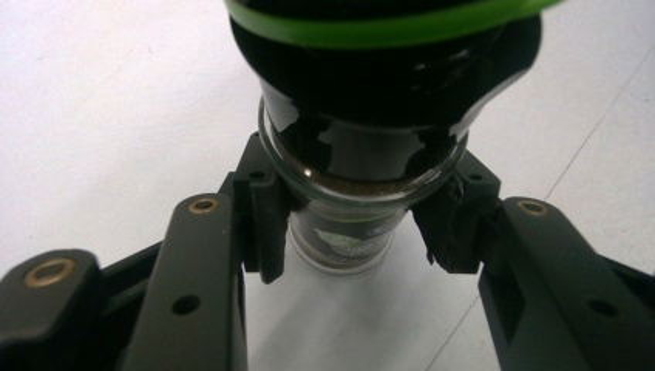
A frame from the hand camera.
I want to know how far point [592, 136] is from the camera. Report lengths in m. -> 0.155
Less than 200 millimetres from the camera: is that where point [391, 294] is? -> Yes.
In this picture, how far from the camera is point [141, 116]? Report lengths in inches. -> 6.2
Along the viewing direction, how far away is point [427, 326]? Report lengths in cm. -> 12.2
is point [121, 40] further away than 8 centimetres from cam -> Yes.
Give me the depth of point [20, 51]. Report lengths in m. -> 0.170
